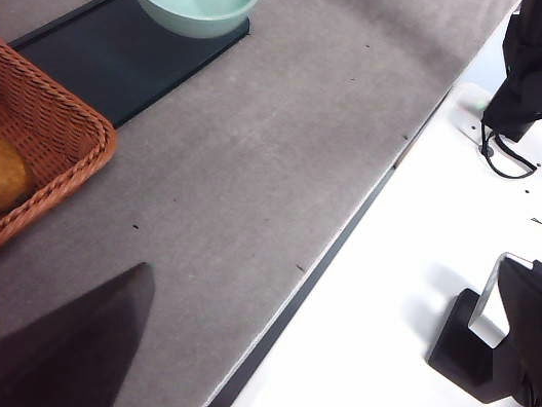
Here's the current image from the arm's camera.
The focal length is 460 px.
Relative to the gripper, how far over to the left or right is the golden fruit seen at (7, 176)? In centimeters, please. About 26.3 cm left.
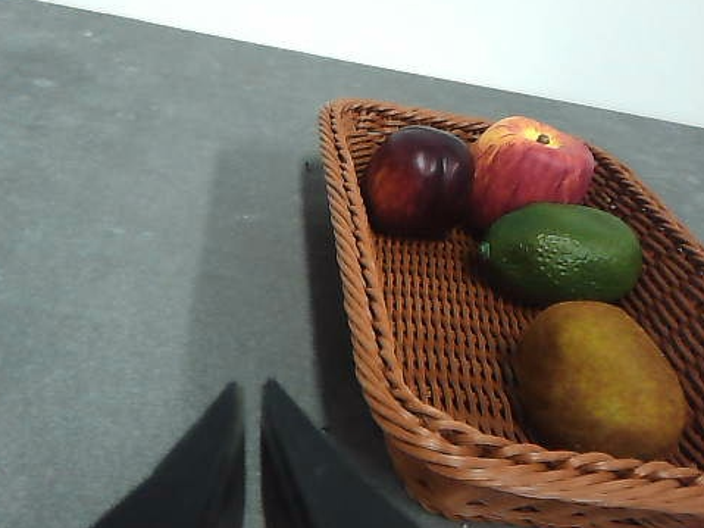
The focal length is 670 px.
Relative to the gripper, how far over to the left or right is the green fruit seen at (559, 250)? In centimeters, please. About 15.2 cm right.
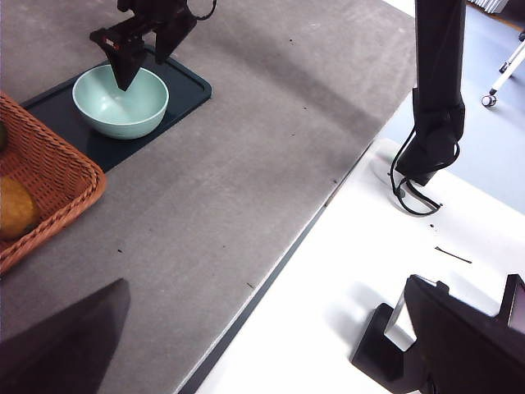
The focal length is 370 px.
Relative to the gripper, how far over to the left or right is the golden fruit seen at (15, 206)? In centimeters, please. About 26.2 cm left.
